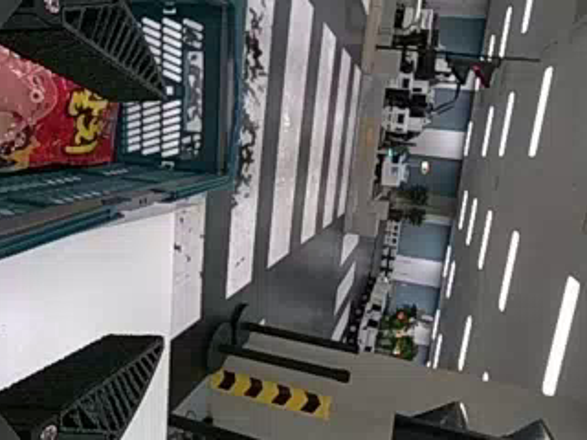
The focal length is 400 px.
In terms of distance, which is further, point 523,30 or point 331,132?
point 523,30

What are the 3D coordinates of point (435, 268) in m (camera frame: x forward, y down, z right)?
(13.797, 1.717, 5.038)

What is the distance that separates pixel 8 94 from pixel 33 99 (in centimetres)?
1.9

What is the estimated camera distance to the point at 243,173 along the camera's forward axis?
2.64 m

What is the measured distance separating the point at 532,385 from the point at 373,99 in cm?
499.2

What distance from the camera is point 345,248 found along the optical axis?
723.6cm

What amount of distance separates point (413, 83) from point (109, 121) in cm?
980.1

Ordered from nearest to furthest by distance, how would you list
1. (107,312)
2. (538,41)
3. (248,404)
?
(107,312) → (248,404) → (538,41)

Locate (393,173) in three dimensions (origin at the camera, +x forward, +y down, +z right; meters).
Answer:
(9.105, -1.088, 2.328)

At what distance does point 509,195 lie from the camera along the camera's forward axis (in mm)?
6749

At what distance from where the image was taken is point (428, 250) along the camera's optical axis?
13.88m

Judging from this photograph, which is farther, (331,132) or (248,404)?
(331,132)

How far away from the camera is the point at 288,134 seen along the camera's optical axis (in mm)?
3339

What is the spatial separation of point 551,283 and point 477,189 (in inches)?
243.65

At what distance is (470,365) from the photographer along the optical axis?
294.33 inches

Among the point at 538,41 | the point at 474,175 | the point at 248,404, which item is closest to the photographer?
the point at 248,404

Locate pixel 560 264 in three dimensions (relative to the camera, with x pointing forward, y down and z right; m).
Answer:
(4.018, 0.475, 2.818)

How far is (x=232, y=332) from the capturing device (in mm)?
2871

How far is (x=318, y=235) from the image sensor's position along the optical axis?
496.0 centimetres

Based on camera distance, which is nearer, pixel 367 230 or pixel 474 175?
pixel 367 230

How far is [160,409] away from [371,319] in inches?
378.73

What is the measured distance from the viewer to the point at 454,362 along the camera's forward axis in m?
9.17

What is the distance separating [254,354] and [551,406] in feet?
6.60
